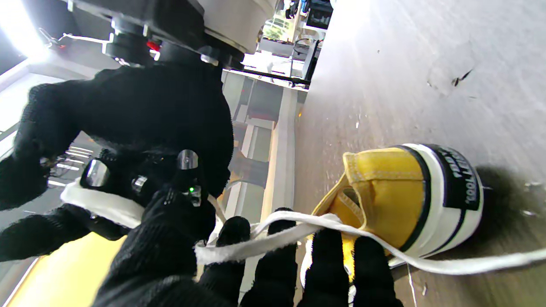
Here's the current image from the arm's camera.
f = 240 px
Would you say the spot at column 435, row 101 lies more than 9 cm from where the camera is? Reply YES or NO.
YES
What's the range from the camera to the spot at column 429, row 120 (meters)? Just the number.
0.20
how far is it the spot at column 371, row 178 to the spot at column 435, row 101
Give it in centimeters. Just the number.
13
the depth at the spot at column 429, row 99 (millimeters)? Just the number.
205
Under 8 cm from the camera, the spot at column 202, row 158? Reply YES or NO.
NO
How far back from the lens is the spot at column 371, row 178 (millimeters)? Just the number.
117
